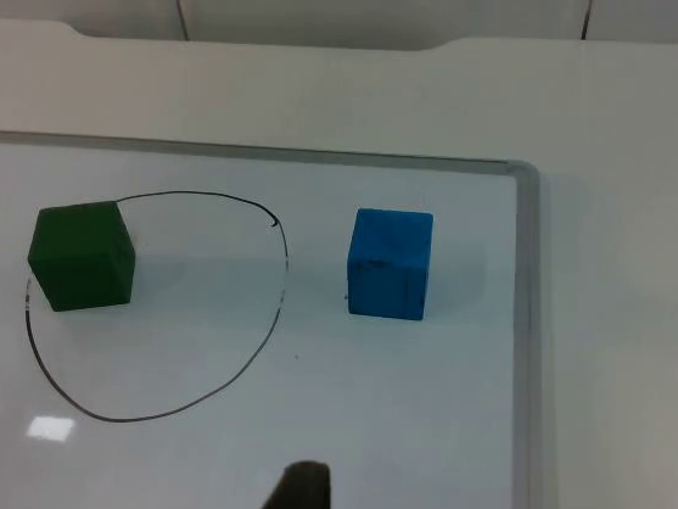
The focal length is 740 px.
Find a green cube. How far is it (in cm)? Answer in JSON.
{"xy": [83, 256], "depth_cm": 45.6}
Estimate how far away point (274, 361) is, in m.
0.460
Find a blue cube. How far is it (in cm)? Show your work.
Location: (390, 263)
Endpoints: (383, 316), (393, 211)
Size in pixels = sqrt((393 - 383)^2 + (316 - 211)^2) = 105 px
Actual size: about 6.7 cm
Distance = focal length * actual size / size in pixels = 740 * 6.7 / 105 = 47.2 cm
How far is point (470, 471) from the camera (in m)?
0.405
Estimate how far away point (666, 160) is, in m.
0.582
